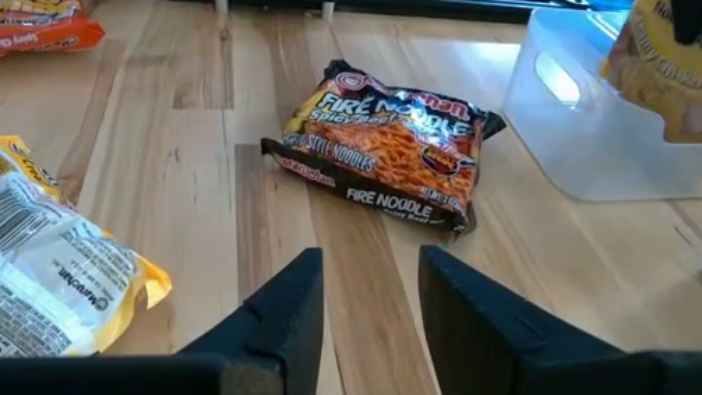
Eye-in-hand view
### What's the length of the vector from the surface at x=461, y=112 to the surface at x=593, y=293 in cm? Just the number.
14.3

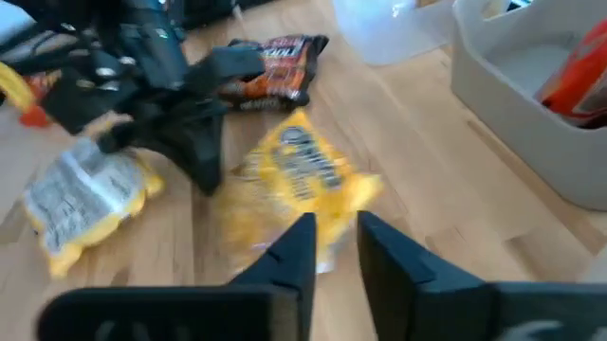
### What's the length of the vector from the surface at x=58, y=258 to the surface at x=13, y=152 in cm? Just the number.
25.7

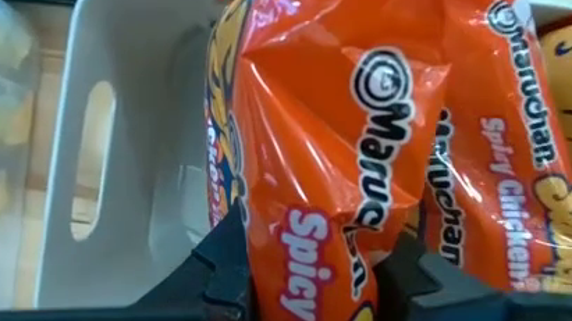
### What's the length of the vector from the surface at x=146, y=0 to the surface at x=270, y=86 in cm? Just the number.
11.0

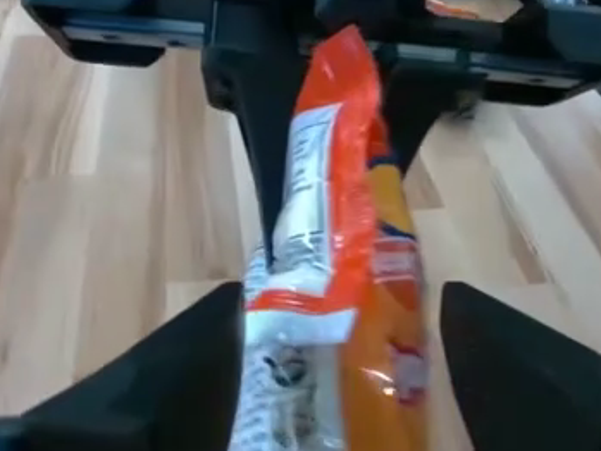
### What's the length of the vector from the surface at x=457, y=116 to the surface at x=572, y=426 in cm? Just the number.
38.8

